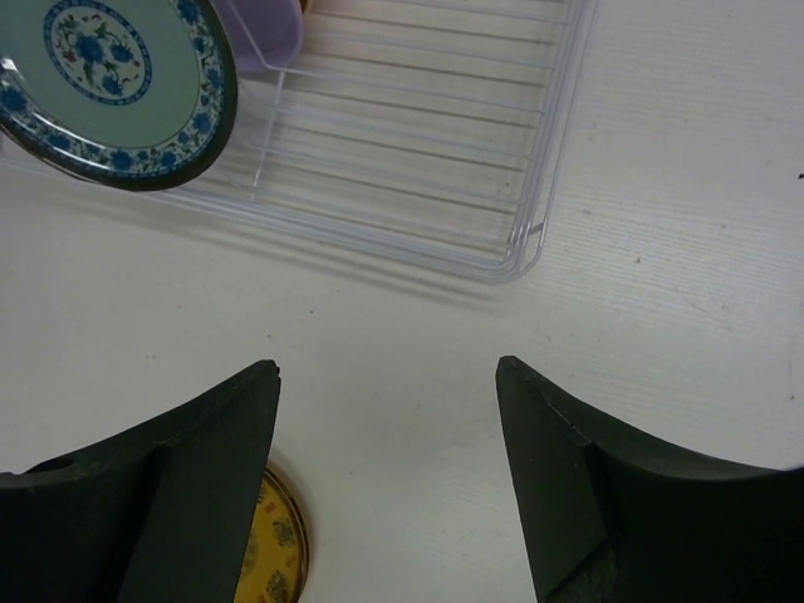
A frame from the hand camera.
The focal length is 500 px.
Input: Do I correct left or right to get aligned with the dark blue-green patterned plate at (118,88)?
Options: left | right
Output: left
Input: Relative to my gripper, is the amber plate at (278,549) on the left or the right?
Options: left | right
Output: left
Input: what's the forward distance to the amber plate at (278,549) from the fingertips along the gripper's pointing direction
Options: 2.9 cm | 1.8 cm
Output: 1.8 cm
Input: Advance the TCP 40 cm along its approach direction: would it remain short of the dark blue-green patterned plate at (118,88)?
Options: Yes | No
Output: No
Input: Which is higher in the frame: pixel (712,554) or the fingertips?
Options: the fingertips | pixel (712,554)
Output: the fingertips
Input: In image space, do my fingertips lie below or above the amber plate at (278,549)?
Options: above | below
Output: above
